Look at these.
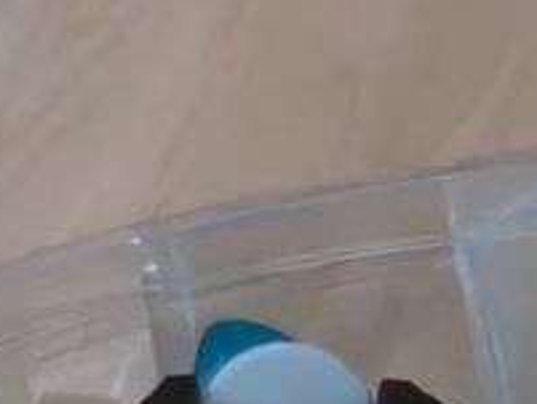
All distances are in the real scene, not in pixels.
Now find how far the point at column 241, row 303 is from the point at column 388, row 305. 3.4 cm
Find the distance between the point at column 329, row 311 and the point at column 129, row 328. 4.7 cm
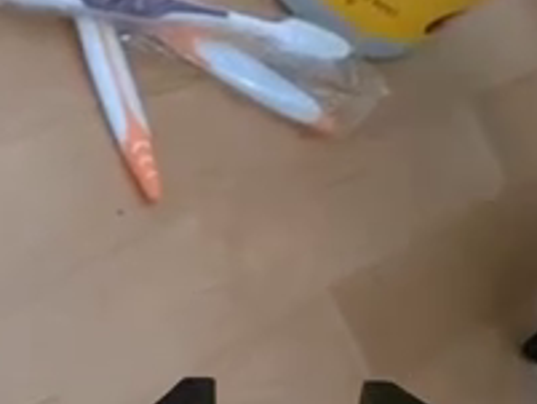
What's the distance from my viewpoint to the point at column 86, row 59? 31.0 cm
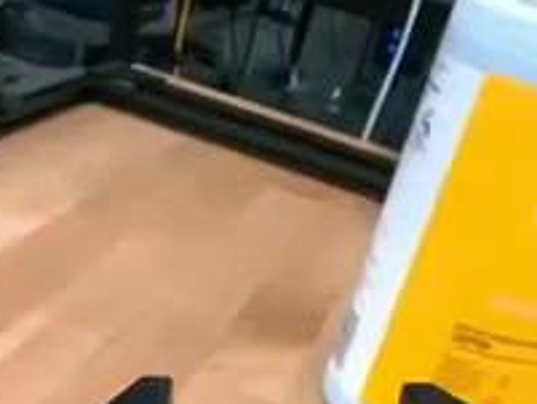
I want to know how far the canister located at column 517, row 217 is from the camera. 36.3 cm
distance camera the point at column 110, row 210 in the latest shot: 59.4 cm
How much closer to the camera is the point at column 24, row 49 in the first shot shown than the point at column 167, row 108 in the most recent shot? 60.5 cm
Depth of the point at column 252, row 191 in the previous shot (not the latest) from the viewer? 33.4 cm
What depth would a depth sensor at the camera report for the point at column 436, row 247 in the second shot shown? 38.0 cm
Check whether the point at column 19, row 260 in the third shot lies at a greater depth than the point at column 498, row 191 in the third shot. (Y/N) Y
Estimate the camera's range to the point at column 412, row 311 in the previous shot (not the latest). 36.0 cm
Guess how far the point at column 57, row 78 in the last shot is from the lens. 76.6 cm
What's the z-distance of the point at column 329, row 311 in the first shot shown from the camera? 20.2 cm
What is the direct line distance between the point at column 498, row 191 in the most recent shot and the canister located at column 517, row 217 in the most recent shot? 1.3 cm
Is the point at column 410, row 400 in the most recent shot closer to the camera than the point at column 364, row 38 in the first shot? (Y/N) Y
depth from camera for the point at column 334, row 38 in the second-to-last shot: 33.9 cm
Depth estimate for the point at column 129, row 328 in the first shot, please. 19.8 cm
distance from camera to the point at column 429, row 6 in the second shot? 35.4 cm
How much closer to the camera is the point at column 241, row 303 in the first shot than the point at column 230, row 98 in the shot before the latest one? 14.3 cm
